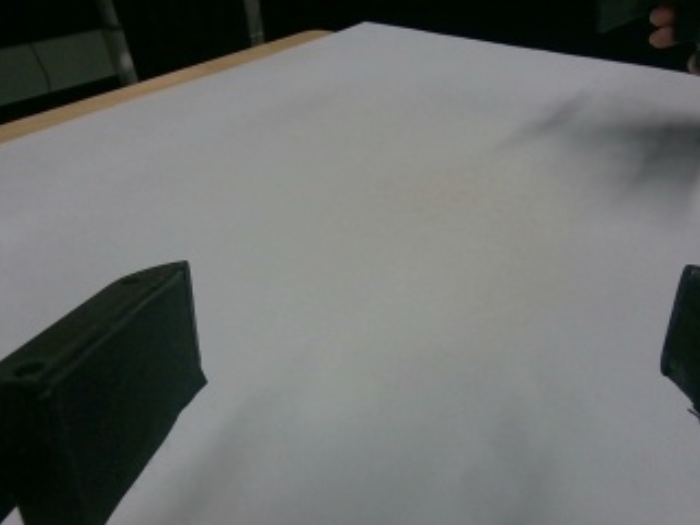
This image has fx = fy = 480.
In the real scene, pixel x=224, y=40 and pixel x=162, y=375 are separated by 205.1 centimeters, point to point.
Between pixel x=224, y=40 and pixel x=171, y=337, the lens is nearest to pixel x=171, y=337.
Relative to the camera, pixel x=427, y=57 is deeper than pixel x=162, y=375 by 46.5 centimeters.
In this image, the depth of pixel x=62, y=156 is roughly 37.1 centimeters.
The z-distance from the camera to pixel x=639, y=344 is 20.6 centimeters.
